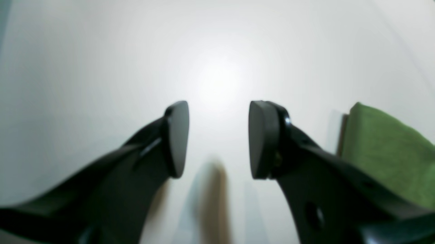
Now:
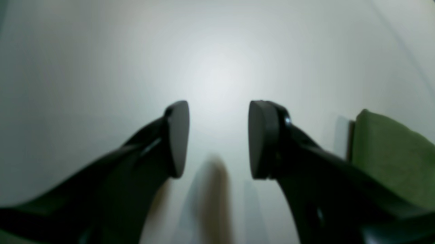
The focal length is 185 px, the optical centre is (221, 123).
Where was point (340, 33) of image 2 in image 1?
[335, 32]
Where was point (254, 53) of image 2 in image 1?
[251, 53]
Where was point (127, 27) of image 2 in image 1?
[127, 29]
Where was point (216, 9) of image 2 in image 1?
[213, 11]
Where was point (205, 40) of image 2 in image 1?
[203, 41]
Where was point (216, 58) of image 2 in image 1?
[215, 59]
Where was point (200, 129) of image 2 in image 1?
[200, 128]
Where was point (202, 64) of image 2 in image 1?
[201, 64]
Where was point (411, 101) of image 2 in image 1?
[405, 98]
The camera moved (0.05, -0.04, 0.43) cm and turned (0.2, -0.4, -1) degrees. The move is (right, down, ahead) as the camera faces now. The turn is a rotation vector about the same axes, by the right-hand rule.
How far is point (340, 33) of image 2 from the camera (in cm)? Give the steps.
Match in image 1: (335, 32)
Lens distortion: small
With the camera's turn undone = (335, 32) rotated by (-0.2, 0.4, 1) degrees = (338, 34)
Parallax in x = 338 - 340 = -2 px, too small to triangulate
Depth by eye ~ 23.9 cm
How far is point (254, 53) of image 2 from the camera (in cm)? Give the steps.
Match in image 1: (251, 53)
Lens distortion: small
With the camera's turn undone = (251, 53) rotated by (-0.2, 0.4, 1) degrees = (253, 54)
Parallax in x = 253 - 254 = -1 px, too small to triangulate
Depth by eye ~ 19.8 cm
